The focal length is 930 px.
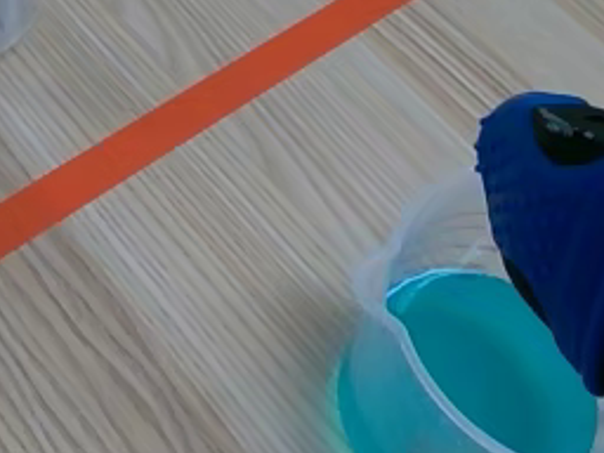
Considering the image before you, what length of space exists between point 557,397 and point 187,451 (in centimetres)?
12.3

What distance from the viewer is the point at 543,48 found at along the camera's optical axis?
433 mm

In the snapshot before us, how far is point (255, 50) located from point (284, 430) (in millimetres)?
164

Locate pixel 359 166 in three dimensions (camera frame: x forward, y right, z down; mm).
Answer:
(387, 23, -25)

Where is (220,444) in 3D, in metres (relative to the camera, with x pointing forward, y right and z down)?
(0.327, -0.029, 0.074)

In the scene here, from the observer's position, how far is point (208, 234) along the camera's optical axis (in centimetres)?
36.1

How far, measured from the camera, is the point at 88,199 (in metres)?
0.358

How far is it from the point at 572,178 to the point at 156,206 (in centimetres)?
27.6

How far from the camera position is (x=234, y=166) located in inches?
14.82

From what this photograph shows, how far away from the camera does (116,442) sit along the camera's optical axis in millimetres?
321

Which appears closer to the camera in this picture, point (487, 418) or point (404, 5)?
point (487, 418)

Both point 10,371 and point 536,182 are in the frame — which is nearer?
point 536,182

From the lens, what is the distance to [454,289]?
12.75 inches

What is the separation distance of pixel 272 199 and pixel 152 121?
0.195ft

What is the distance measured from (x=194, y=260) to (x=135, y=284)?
24 mm

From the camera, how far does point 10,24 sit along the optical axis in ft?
1.167

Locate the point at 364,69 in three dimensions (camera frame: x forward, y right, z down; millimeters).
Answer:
(409, 27, -69)

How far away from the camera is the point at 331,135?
39.1 cm

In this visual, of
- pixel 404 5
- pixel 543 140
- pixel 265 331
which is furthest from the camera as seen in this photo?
pixel 404 5

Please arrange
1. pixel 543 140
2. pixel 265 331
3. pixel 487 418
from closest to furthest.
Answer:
pixel 543 140
pixel 487 418
pixel 265 331

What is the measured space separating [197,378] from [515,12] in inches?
9.14

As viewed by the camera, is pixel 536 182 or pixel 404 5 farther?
pixel 404 5

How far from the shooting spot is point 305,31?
0.413 m
